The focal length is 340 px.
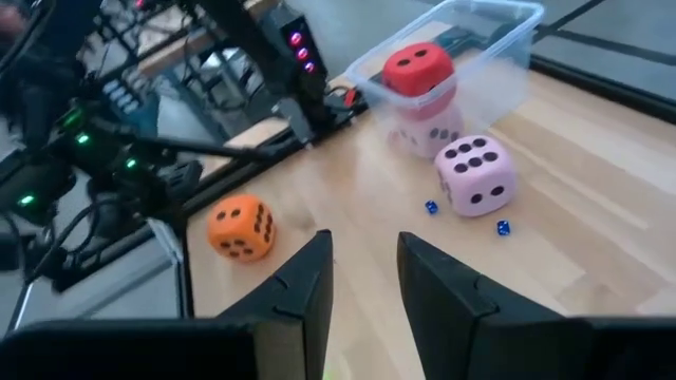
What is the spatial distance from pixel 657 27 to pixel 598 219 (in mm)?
2115

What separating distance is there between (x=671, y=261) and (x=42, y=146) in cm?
67.6

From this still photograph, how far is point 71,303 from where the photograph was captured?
673 mm

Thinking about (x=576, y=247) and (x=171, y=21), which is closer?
(x=576, y=247)

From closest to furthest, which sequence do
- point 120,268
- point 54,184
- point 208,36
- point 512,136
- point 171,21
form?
point 54,184, point 512,136, point 120,268, point 208,36, point 171,21

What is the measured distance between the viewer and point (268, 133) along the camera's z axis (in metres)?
0.792

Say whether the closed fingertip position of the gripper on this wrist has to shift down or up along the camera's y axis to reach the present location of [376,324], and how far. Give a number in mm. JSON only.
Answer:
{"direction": "down", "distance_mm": 149}

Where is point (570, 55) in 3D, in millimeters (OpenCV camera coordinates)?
(1287, -725, 1859)

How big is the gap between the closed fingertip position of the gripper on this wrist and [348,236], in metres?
0.418

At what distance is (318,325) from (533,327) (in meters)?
0.043

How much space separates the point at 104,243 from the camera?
71.8 cm

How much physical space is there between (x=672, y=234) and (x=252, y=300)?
48.3cm

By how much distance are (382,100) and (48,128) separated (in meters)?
0.416

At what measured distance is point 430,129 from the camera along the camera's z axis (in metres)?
0.509

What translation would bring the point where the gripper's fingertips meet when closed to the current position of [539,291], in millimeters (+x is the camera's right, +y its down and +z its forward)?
(214, 96, 266)

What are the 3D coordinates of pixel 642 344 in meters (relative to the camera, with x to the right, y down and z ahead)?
(0.031, 0.016, 0.035)

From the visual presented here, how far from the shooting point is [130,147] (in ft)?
1.430

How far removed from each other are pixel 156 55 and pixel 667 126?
188.5 cm

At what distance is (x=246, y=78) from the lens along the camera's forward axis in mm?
2666

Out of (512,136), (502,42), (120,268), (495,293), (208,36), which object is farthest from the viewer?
(208,36)

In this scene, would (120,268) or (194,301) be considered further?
(120,268)

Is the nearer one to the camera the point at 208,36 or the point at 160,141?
the point at 160,141

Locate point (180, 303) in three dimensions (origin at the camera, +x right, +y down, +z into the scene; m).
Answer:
(-0.252, 0.187, 0.552)

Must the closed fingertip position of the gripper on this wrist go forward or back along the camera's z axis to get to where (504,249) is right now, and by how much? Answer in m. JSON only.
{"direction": "forward", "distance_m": 0.312}

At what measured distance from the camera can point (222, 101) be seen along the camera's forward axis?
266.6 centimetres

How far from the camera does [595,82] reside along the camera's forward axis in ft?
1.724

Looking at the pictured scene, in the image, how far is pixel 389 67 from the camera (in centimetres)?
48.5
